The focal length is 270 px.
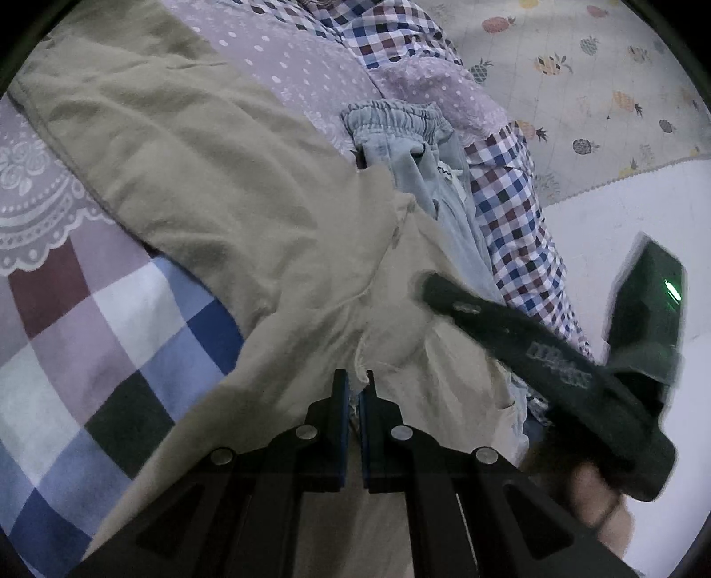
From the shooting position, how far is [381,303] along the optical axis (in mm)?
161

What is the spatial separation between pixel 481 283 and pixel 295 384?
32.1 cm

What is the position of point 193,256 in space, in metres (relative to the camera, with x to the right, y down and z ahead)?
(-0.053, -0.017, 0.080)

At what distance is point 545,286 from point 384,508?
2.174 ft

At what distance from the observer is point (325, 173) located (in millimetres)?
170

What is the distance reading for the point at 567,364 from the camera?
0.254ft

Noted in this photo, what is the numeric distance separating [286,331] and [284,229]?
0.052 meters

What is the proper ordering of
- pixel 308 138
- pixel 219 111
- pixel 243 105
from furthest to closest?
pixel 308 138, pixel 243 105, pixel 219 111

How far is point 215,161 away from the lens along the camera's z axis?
0.098 m

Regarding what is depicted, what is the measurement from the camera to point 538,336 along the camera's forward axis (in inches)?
3.51

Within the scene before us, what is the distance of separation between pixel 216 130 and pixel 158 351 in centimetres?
10.1

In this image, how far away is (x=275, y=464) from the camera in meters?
0.062

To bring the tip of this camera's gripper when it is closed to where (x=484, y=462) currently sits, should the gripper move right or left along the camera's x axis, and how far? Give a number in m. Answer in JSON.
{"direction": "right", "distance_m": 0.038}

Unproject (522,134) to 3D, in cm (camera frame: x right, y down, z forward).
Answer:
(47.7, -48.0, 52.7)

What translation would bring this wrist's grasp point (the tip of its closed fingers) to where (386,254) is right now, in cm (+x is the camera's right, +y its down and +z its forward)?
(2.6, -7.2, 5.6)

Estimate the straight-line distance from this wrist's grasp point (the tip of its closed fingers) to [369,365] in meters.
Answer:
0.013

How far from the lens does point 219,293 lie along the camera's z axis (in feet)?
0.290

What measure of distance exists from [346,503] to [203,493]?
0.256ft

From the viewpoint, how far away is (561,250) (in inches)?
34.45

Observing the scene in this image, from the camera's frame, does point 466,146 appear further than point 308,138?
Yes

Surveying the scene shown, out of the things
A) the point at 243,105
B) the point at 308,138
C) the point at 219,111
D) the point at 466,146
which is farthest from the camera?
the point at 466,146

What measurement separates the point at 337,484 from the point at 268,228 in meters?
0.104

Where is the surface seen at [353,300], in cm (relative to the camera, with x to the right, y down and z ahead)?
(0.2, -0.4, 14.1)

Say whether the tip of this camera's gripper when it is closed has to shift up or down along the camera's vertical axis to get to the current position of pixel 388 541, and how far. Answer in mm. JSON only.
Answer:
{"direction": "down", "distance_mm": 94}

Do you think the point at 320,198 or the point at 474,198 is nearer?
the point at 320,198

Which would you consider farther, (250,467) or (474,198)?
(474,198)

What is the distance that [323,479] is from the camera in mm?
64
